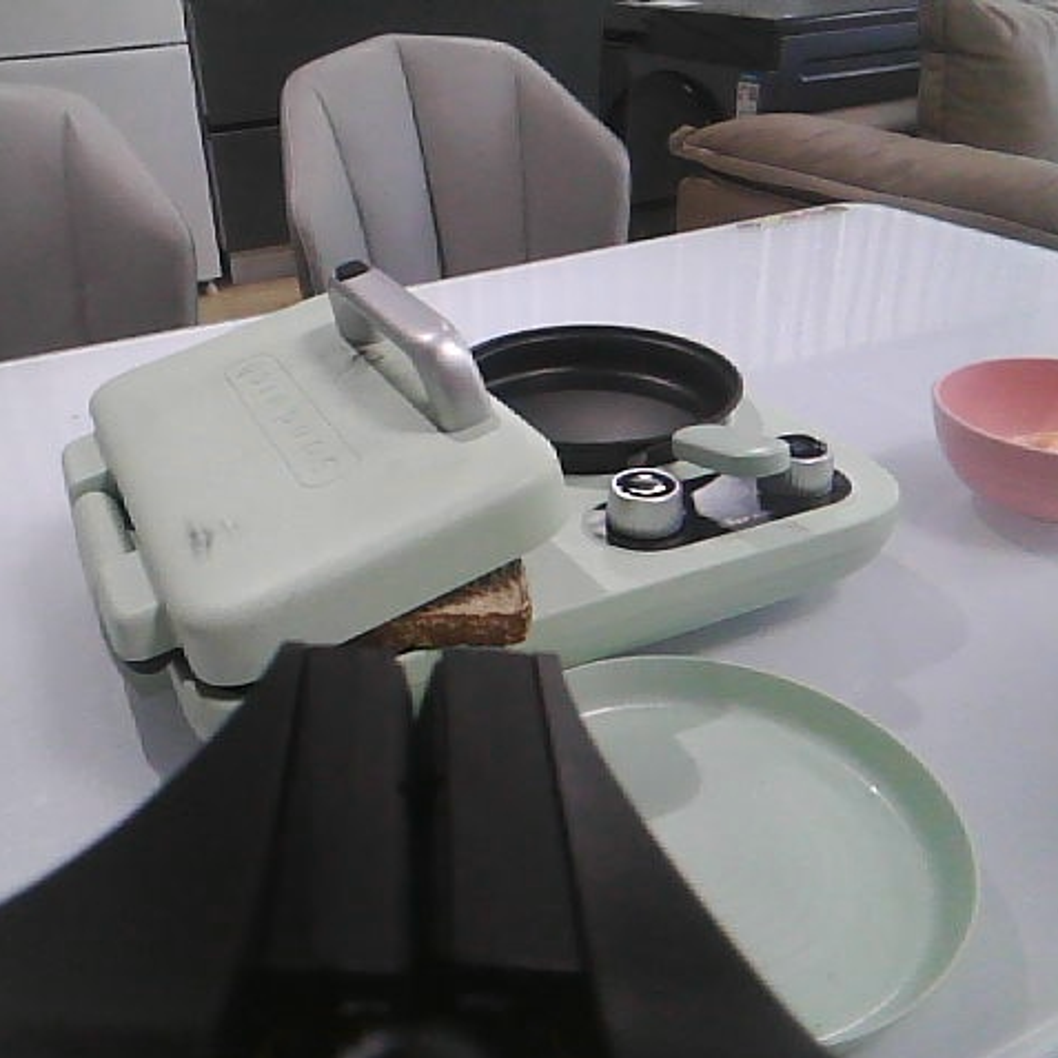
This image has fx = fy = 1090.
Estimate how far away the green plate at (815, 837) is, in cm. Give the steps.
Real size ≈ 15.9 cm
Edges: (676, 657), (933, 985)
Apparent size = √((933 - 676)² + (985 - 657)²) = 417 px
Distance = focal length × real size / apparent size = 1090 × 15.9 / 417 = 41.6 cm
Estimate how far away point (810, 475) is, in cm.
50.9
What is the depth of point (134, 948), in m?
0.067
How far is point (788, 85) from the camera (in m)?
2.050
